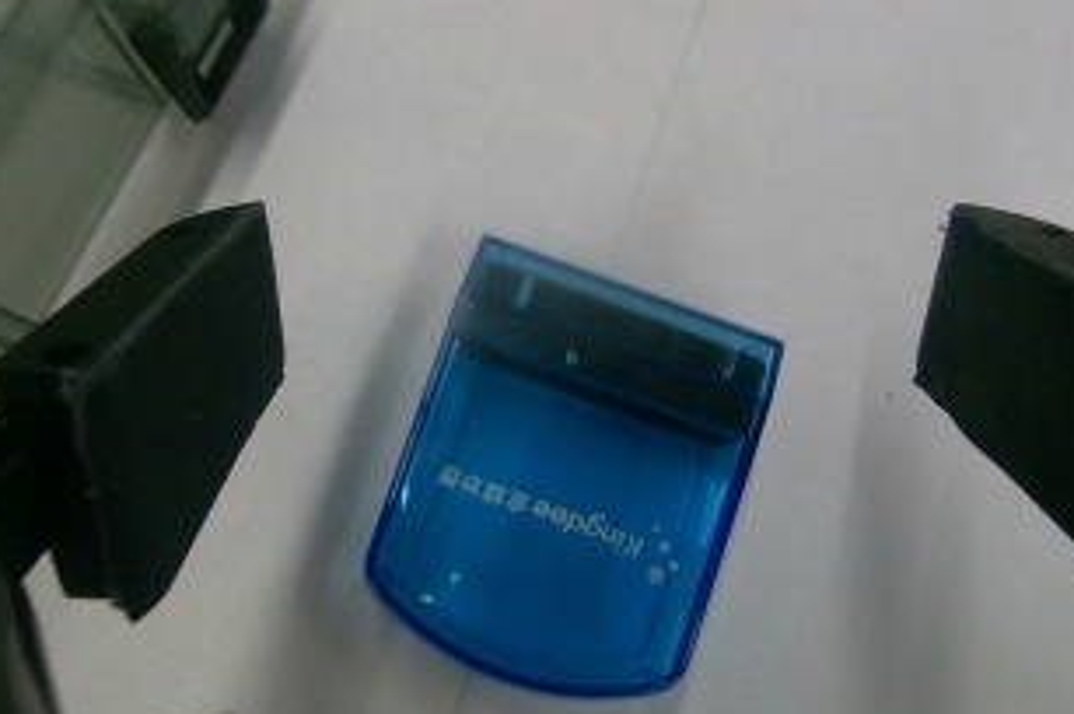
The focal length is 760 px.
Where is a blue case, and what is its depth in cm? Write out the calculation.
Position in the image: (571, 495)
Opposite edges: (502, 676), (640, 290)
Size in pixels = √((640 − 502)² + (676 − 290)²) = 410 px
Actual size ≈ 5.9 cm
Depth = focal length × actual size ÷ size in pixels = 760 × 5.9 ÷ 410 = 10.9 cm
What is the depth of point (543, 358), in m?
0.11
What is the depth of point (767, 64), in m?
0.16
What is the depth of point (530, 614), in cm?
10.6
